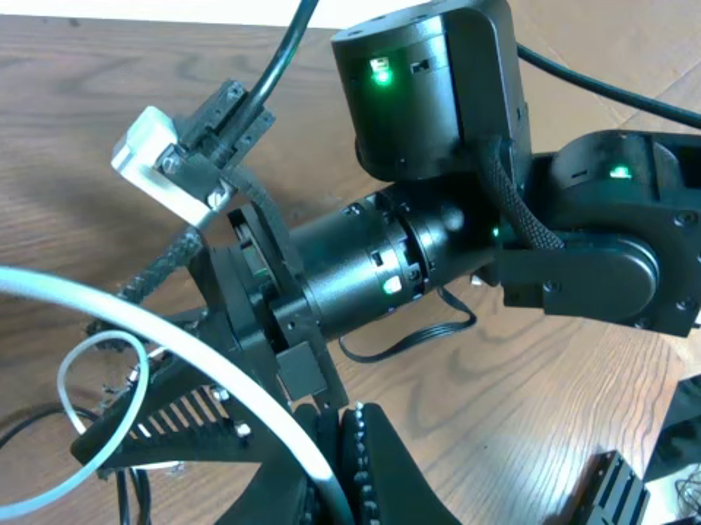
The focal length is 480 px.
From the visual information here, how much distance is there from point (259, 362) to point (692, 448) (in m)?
1.414

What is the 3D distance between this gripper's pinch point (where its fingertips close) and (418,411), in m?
0.398

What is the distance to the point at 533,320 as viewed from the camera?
0.657 meters

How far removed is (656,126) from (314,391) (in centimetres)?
79.7

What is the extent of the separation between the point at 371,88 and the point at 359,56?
1.2 centimetres

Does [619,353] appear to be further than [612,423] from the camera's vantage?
Yes

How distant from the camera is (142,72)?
51.6 centimetres

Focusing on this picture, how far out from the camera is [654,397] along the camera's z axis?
2.336 ft

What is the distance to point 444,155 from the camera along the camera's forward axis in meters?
0.190

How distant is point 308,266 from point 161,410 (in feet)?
0.261

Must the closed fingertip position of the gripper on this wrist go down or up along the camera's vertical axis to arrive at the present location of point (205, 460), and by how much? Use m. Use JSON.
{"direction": "down", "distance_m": 0.043}

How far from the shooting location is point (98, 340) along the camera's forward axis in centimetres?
24.2

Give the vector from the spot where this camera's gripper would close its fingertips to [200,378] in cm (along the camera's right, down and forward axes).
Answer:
(-5.0, 0.7, 7.1)

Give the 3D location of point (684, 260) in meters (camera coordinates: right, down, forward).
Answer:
(0.116, -0.001, 0.167)

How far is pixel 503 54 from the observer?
16.9 centimetres

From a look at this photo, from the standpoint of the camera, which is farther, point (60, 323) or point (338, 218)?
point (60, 323)

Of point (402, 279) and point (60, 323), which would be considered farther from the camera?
point (60, 323)

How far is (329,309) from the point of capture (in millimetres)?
197

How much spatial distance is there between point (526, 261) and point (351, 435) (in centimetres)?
12.2

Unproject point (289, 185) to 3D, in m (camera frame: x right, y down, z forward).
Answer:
(-0.070, -0.088, 0.545)

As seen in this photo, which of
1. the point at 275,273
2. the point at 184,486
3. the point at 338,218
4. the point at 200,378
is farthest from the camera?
the point at 184,486

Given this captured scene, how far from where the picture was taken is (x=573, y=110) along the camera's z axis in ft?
2.689

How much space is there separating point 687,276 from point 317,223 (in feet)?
0.466

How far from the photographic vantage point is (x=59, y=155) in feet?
1.352

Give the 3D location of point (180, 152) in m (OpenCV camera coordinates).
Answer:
(-0.059, -0.038, 0.163)

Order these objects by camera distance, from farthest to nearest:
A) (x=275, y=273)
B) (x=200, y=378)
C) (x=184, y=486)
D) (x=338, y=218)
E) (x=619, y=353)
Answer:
1. (x=619, y=353)
2. (x=184, y=486)
3. (x=338, y=218)
4. (x=275, y=273)
5. (x=200, y=378)

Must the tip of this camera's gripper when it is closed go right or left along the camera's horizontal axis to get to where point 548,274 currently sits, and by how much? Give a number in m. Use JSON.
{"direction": "right", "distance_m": 0.077}
